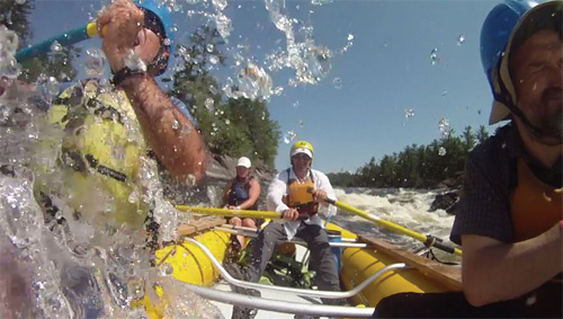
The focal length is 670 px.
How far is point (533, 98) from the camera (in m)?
1.334
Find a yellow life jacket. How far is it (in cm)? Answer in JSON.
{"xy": [98, 156], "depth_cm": 171.2}
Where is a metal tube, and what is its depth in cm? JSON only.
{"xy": [293, 290], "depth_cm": 274.7}
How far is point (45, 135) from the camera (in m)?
1.635
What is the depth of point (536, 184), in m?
1.359
